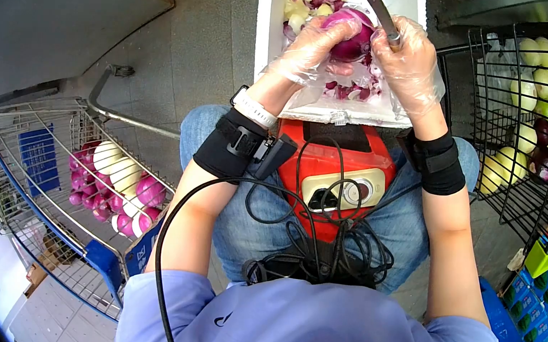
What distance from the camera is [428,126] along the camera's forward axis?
0.715ft

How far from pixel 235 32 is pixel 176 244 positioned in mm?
833

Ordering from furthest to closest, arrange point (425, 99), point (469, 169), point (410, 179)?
point (410, 179), point (469, 169), point (425, 99)

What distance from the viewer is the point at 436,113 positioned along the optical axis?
208mm

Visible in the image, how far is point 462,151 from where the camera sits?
0.270m

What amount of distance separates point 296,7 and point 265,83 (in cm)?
63.3

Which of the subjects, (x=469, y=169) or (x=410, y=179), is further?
(x=410, y=179)

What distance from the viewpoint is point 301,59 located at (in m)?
0.225

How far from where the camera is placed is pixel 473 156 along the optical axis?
263mm

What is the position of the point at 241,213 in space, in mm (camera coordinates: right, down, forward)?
(-55, 72, 365)

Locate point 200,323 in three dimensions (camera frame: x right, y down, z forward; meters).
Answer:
(-0.081, 0.166, 0.187)

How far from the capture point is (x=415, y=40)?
0.168 metres

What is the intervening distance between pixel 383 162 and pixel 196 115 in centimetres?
38.0

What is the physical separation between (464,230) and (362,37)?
30.7 cm

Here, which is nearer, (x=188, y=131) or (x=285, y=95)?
(x=285, y=95)

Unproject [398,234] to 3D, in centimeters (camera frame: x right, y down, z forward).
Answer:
(22.2, 12.0, 34.1)

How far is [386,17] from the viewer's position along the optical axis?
16.2cm

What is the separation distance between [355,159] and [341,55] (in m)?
0.252

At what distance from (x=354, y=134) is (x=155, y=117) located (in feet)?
3.150

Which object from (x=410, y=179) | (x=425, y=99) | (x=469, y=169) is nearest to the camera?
(x=425, y=99)

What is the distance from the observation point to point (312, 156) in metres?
0.554

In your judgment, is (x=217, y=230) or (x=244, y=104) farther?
(x=217, y=230)

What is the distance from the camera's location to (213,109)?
33.7 cm
